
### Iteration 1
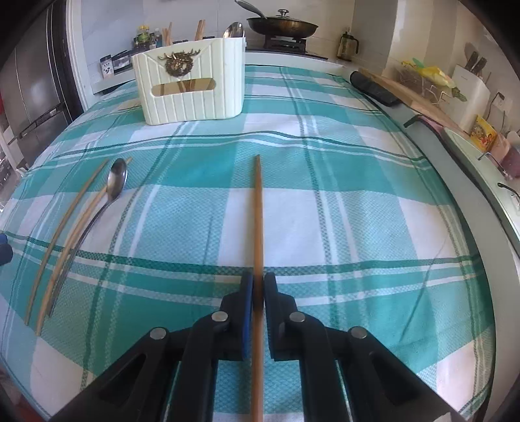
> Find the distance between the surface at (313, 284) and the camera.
Approx. 126 mm.
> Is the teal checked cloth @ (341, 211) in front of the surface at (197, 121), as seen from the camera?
Yes.

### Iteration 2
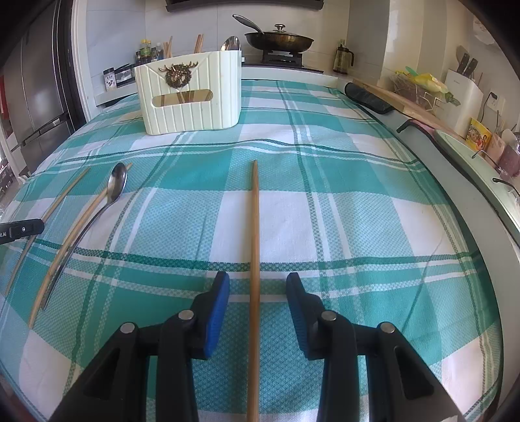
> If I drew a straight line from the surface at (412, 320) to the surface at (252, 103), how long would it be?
Approx. 441 mm.
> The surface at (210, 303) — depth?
Approx. 82 mm.
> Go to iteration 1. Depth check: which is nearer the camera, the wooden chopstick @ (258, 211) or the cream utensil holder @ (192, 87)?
The wooden chopstick.

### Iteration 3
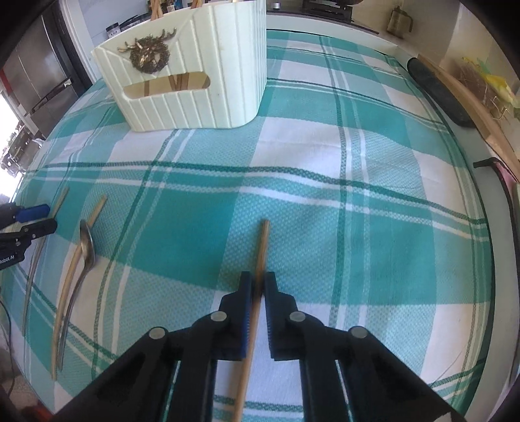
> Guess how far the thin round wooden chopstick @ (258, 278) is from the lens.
Approx. 123 mm.
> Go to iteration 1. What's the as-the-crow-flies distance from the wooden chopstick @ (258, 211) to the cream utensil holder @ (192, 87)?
Approx. 203 mm.
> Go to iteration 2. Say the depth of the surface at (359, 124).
Approx. 328 mm.
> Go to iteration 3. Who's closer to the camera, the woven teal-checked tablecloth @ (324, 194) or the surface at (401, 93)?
The woven teal-checked tablecloth @ (324, 194).
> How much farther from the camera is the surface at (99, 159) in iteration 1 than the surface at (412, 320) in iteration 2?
108 mm.
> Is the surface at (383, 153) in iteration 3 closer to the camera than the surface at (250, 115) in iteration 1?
Yes.
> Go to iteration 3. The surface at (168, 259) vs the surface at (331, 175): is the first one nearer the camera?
Yes.
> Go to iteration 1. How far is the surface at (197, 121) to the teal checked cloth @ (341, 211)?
Approx. 232 mm.
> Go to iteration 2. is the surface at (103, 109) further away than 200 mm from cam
Yes.
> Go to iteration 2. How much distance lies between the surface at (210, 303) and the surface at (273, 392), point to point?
Approx. 61 mm.
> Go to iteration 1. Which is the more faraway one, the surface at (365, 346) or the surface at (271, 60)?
The surface at (271, 60).
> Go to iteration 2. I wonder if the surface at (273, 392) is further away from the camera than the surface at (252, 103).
No.
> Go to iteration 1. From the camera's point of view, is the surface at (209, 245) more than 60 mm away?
Yes.
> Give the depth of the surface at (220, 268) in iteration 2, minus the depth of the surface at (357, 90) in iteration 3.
-81 mm.
